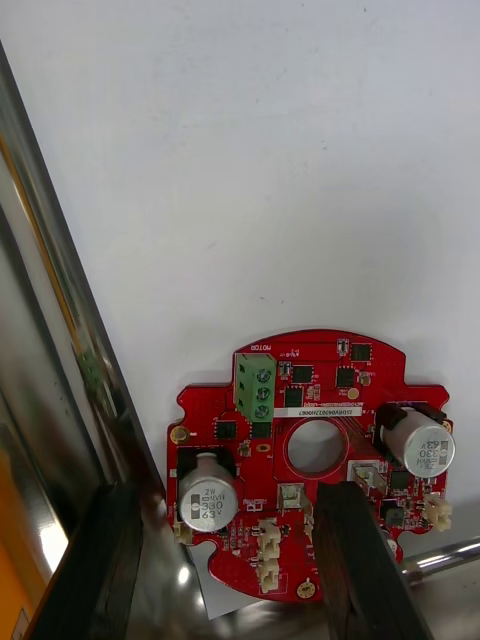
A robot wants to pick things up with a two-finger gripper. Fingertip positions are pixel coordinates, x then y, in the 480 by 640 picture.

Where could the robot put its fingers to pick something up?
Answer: [[366, 479], [444, 384]]

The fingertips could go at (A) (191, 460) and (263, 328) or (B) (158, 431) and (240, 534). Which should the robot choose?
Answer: B

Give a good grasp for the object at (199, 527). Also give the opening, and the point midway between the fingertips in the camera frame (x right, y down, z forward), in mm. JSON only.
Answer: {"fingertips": [[139, 487], [271, 471]], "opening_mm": 39, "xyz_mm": [-7, 50, 116]}

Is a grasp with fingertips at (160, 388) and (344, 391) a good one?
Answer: Yes

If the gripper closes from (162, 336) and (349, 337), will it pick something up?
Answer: No

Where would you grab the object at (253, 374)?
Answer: [[198, 382], [308, 389]]

